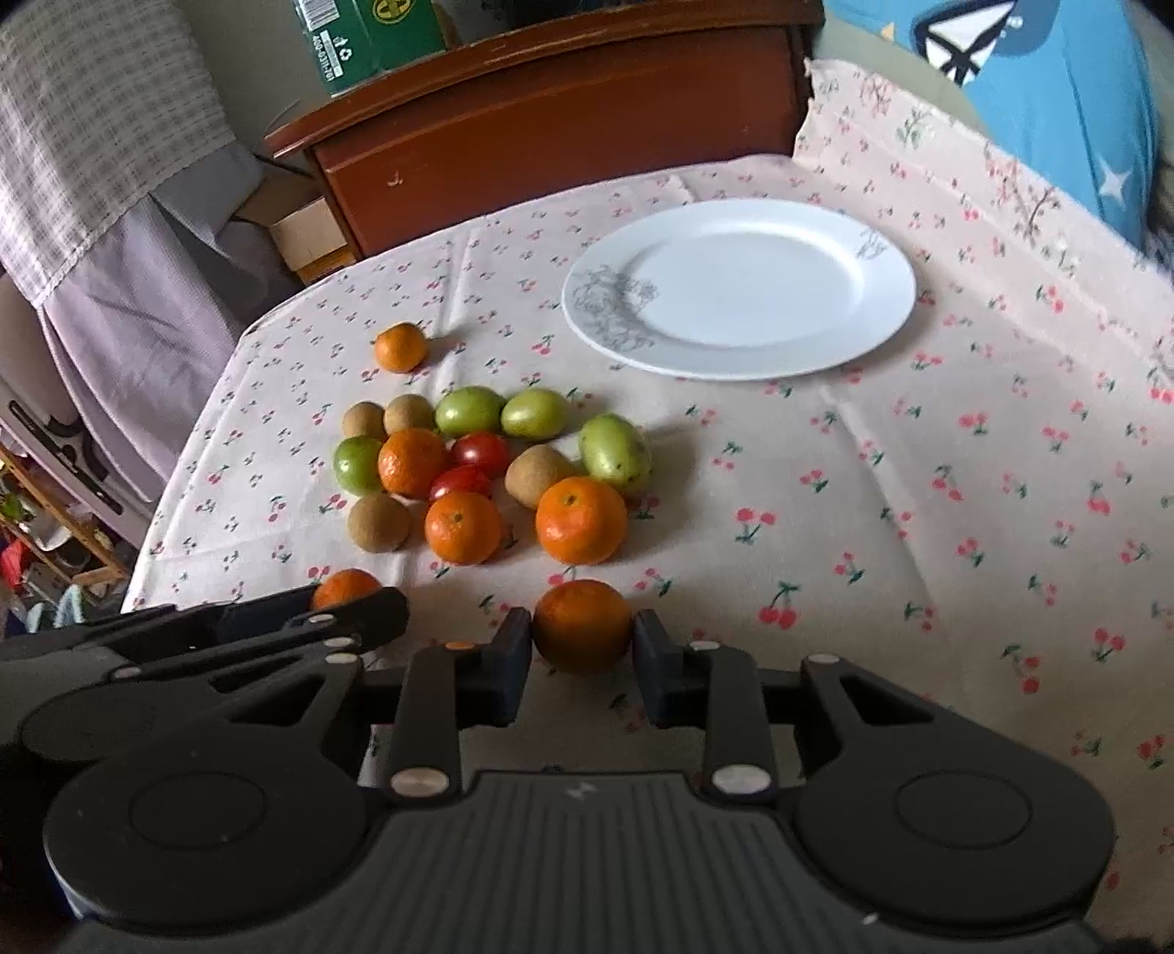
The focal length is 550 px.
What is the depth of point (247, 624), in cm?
16.4
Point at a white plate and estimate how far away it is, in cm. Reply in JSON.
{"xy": [735, 289], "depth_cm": 28.9}
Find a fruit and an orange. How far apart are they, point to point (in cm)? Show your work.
Fruit: at (413, 455), depth ≈ 23.3 cm
Orange: at (580, 521), depth ≈ 18.7 cm
Gap in the image plane ≈ 7.8 cm
Depth gap = 23.3 − 18.7 = 4.6 cm
Total distance = √(gap in the image plane² + depth gap²) = √(7.8² + 4.6²) = 9.1 cm
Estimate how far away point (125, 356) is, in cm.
49.8
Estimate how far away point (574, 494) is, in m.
0.192
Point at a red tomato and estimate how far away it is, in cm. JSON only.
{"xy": [486, 452], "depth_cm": 23.8}
